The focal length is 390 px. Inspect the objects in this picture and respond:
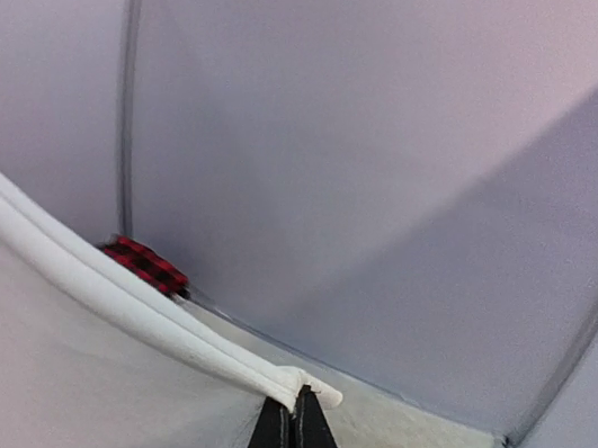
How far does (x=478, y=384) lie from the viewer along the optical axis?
0.716 m

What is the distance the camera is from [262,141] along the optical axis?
751 mm

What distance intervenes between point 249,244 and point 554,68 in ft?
2.290

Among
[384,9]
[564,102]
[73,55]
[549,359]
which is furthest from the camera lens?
[73,55]

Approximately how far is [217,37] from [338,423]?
32.06 inches

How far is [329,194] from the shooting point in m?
0.726

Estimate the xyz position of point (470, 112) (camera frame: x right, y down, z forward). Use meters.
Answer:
(0.280, -0.180, 0.566)

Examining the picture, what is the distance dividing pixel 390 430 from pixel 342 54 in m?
0.721

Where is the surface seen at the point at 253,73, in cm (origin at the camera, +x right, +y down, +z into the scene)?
(-8.7, -29.3, 70.7)

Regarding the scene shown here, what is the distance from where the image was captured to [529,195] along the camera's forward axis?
56.5 centimetres

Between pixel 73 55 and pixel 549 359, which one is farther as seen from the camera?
pixel 73 55

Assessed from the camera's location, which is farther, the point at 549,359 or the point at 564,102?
the point at 549,359

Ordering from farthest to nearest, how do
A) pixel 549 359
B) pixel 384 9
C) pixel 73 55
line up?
pixel 73 55, pixel 549 359, pixel 384 9

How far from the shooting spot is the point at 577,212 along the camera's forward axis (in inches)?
21.09

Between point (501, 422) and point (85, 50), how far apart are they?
1.321 meters

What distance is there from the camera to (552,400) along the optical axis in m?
0.549

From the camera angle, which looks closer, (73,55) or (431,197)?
(431,197)

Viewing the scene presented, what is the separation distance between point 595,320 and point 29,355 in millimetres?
746

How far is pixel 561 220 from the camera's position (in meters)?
0.552

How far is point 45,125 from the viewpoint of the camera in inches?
30.60

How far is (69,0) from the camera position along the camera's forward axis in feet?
2.252

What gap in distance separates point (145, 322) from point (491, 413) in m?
0.848

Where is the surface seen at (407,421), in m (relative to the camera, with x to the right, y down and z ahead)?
(0.226, 0.410, 0.706)
